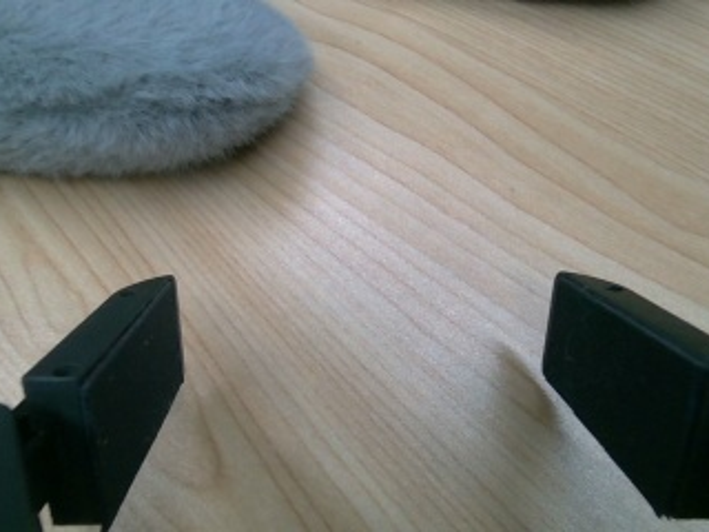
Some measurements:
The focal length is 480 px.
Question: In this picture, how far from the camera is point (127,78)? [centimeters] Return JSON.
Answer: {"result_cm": 10.7}

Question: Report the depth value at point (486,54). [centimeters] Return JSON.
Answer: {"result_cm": 16.2}

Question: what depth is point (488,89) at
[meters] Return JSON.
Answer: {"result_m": 0.154}

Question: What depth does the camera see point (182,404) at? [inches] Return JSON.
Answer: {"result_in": 4.1}

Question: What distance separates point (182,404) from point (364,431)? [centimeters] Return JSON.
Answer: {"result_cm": 4.0}

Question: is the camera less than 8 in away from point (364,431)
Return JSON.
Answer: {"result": true}

